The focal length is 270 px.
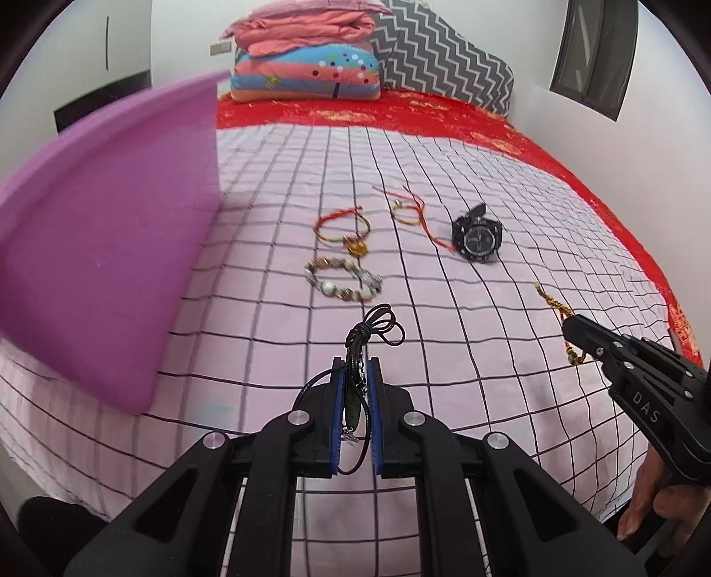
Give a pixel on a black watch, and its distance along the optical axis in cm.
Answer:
[476, 235], 30.1 cm

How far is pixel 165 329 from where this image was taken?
0.20 m

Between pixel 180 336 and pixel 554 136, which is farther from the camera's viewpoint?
pixel 554 136

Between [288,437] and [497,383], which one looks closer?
[288,437]

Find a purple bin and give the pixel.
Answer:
(101, 248)

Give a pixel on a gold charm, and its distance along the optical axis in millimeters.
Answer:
[357, 248], 298 millimeters

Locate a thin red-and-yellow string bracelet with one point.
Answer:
(406, 211)

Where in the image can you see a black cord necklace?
[375,326]

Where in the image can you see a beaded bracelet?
(341,282)

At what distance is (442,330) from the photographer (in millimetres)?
239

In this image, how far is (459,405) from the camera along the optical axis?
19.3cm

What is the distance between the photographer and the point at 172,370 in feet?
0.60

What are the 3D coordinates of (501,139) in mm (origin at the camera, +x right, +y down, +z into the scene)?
(613, -665, 892)

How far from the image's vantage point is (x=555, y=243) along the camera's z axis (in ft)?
1.22

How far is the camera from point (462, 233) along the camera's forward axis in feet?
1.00

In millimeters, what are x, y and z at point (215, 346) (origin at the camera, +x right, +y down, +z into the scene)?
(-116, 42, 202)

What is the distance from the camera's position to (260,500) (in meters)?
0.05

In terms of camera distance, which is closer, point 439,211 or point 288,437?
point 288,437

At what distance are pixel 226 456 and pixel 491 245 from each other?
0.33 meters

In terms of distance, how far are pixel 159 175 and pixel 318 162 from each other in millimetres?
345

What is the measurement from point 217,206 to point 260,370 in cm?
24.1

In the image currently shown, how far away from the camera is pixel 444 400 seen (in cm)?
19.5

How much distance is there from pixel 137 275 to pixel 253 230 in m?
0.17
